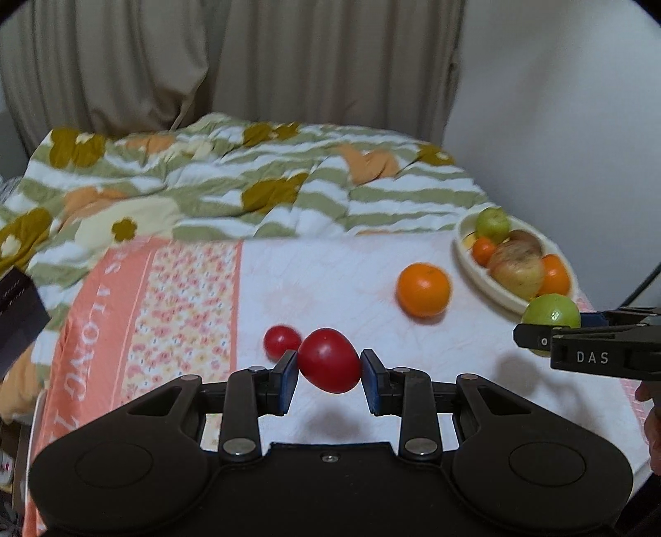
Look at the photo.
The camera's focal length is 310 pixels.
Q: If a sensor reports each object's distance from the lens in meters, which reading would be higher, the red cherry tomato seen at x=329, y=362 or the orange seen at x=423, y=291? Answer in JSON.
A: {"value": "the orange"}
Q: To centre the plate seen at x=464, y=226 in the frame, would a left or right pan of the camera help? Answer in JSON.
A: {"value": "right"}
